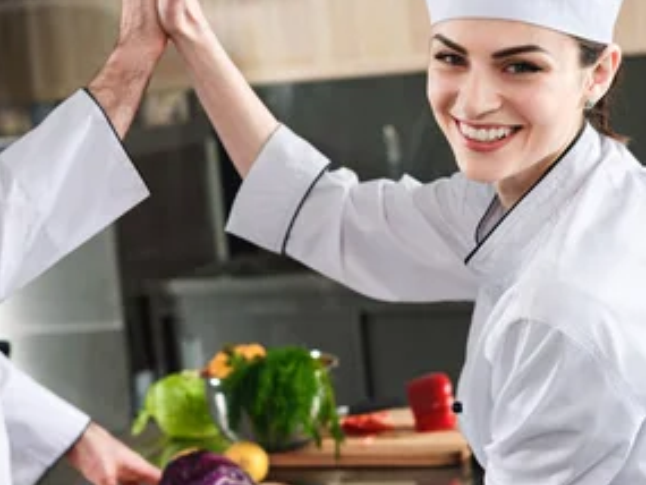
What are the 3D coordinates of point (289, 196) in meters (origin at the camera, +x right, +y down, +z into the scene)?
(-0.04, -0.05, 2.08)

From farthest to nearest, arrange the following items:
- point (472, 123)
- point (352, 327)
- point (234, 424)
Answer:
1. point (352, 327)
2. point (234, 424)
3. point (472, 123)

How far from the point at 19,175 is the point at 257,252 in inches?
128

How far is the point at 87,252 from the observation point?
15.0 feet

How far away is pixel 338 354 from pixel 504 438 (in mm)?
2944

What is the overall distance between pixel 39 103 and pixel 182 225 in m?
0.61

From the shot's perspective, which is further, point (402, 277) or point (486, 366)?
point (402, 277)

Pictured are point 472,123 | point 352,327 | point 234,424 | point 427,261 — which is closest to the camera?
point 472,123

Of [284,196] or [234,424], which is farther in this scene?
[234,424]

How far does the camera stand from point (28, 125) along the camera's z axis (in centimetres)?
521

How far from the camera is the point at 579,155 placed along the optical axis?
5.49ft

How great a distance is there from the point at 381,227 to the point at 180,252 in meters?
2.89

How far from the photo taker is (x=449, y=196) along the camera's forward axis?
2.03 metres

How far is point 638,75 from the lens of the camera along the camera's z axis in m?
4.72

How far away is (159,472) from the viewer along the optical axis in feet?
7.56

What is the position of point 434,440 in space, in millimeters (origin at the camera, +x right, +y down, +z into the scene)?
(153, 273, 2442)

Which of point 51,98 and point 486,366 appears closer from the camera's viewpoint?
point 486,366

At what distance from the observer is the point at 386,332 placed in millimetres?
4465

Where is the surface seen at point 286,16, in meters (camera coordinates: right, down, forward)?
(-0.10, -0.61, 4.75)

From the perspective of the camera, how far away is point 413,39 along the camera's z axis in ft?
15.1

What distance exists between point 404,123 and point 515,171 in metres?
3.35

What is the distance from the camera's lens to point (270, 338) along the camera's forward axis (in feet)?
15.0

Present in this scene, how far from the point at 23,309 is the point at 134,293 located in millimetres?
300
